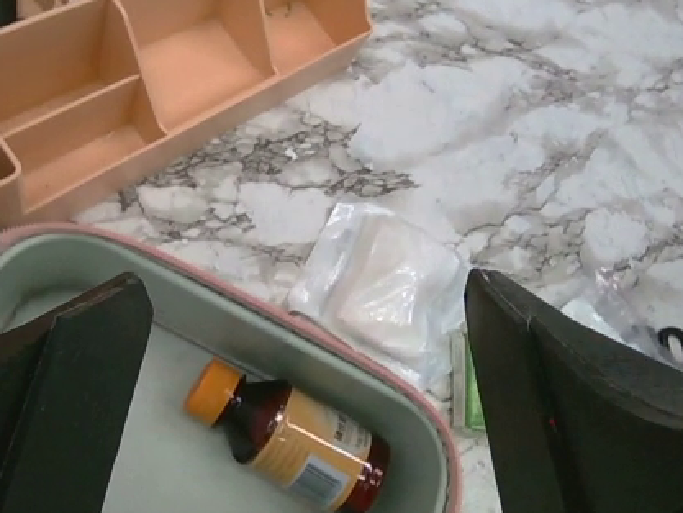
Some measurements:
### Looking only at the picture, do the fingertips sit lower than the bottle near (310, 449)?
No.

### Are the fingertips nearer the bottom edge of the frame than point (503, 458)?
No.

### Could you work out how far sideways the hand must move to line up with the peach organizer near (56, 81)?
5.4 inches left.

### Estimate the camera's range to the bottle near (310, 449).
11.7 inches.

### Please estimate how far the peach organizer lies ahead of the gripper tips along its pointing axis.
7.3 inches.

